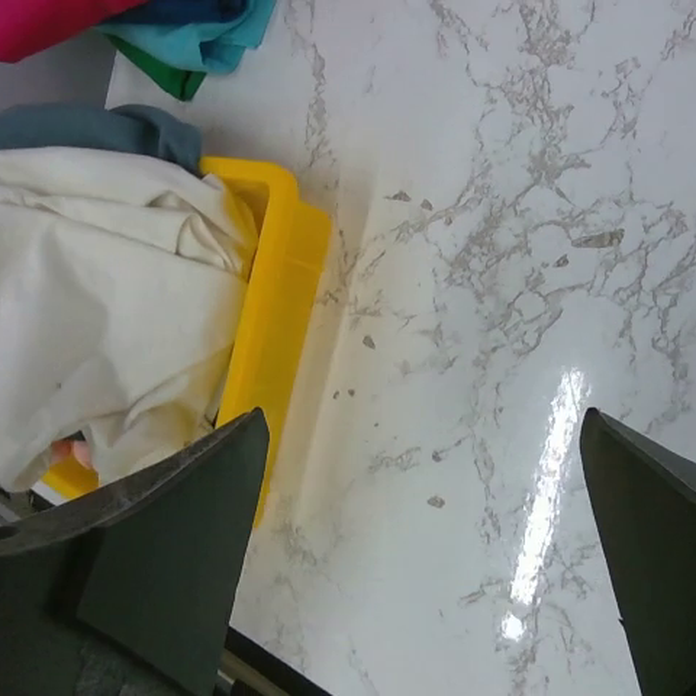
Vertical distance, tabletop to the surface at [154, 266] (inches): 3.0
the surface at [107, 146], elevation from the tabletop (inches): 3.5
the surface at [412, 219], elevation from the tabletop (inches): 0.0
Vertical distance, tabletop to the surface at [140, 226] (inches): 3.3
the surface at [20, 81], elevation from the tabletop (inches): 1.8
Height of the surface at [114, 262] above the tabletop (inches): 3.5
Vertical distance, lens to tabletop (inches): 11.4
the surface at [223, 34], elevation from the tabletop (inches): 0.8
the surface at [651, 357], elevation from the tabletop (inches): 0.0
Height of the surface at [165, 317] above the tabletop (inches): 2.8
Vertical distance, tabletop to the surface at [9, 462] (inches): 4.3
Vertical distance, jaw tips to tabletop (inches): 6.3
